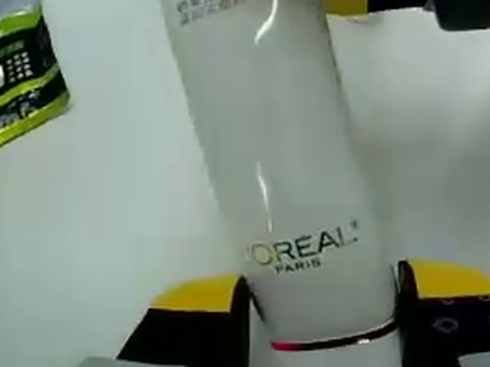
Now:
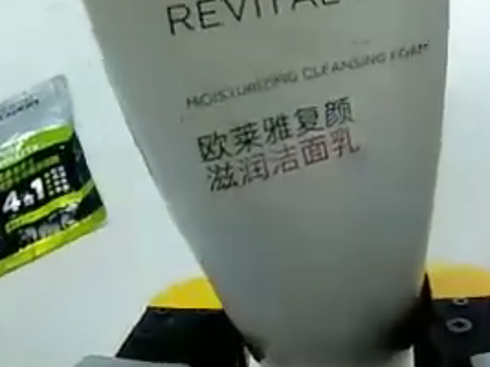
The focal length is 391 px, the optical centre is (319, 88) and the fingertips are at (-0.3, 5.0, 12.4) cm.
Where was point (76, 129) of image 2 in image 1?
[43, 14]
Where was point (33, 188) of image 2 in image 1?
out of view
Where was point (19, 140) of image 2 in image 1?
out of view
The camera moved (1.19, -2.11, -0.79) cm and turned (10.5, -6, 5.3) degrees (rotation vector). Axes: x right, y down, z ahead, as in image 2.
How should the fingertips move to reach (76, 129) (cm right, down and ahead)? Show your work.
In image 1: (43, 14)
Lens distortion: too large to triangulate
Estimated depth ≈ 23.6 cm
Right of the camera ≈ -17.2 cm
Down from the camera ≈ 2.9 cm
From the fingertips = (right, down, depth) − fingertips = (-17.2, 2.9, 23.6) − (-0.3, 5.0, 12.4) = (-16.9, -2.1, 11.2) cm
Between the fingers? no
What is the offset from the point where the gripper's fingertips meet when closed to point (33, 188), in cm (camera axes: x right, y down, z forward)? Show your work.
In image 1: out of view, so can't triangulate
Estimated depth ≈ 19.2 cm
Right of the camera ≈ -18.0 cm
Down from the camera ≈ 6.3 cm
From the fingertips = (right, down, depth) − fingertips = (-18.0, 6.3, 19.2) − (-0.3, 5.0, 12.4) = (-17.7, 1.3, 6.8) cm
Between the fingers? no
